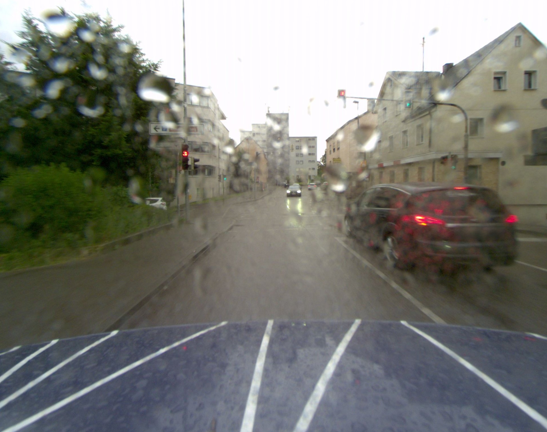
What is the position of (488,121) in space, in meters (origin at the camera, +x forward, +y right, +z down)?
(15.17, 12.95, -5.73)

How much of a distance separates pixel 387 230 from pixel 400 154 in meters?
17.7

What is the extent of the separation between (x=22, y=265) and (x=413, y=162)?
20.0 m

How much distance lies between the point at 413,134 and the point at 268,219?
41.6 ft

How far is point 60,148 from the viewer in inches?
441

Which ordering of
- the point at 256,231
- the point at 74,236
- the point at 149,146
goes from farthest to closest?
the point at 149,146 > the point at 256,231 > the point at 74,236

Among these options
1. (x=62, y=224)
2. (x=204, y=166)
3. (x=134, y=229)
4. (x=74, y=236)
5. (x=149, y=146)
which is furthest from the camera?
(x=204, y=166)

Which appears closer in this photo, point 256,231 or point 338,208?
point 256,231

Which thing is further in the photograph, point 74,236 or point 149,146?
point 149,146

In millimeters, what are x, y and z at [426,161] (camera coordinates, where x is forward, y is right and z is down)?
(16344, 9781, -3481)

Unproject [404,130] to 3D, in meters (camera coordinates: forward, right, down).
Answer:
(19.24, 9.97, -6.56)

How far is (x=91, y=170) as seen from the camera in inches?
433

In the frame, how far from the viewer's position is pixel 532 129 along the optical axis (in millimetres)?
15218

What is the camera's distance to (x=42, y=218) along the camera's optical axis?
550 centimetres

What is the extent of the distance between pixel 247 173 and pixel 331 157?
14.8 meters

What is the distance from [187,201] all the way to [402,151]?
78.9 ft

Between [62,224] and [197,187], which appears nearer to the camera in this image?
[62,224]

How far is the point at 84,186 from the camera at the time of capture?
245 inches

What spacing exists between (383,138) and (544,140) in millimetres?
15148

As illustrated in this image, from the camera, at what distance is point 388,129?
2200 centimetres

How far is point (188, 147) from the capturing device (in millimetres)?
38065

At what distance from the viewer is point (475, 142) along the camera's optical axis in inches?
604

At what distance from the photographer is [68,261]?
5.37 meters
